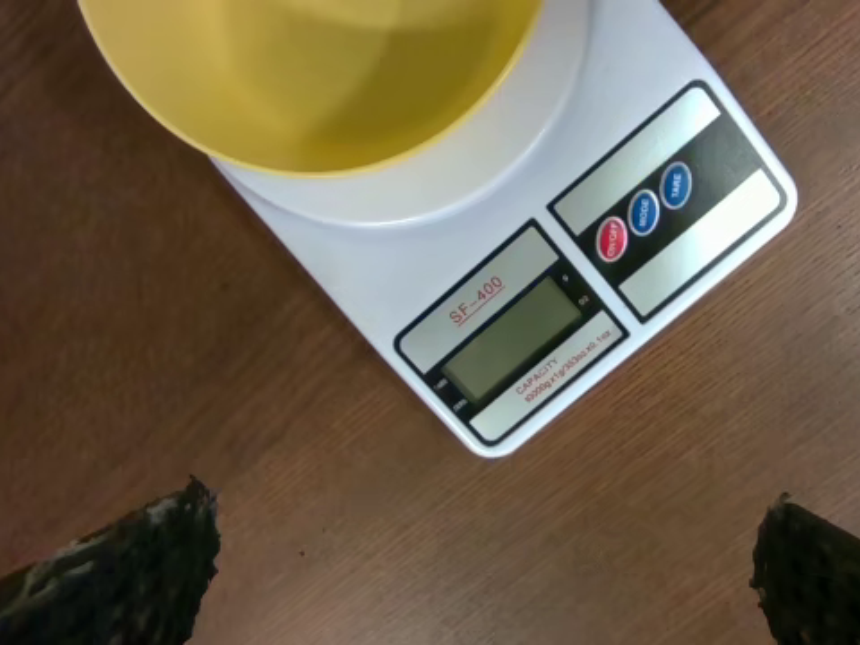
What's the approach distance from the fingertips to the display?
Counting only the direction the gripper points, the display is ahead of the jaw tips by 119 millimeters.
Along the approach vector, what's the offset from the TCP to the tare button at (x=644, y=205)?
The approach-axis offset between the TCP and the tare button at (x=644, y=205) is 131 millimeters.
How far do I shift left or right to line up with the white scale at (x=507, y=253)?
The lateral shift required before the jaws line up with the white scale is 5 millimeters to the right.
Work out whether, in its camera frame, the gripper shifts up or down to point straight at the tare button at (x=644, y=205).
For the fingers to point right at the tare button at (x=644, y=205), the wrist-cam view says move up.
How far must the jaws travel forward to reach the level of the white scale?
The approach depth from the fingertips to the white scale is about 124 millimeters.
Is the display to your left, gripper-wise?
Nope.
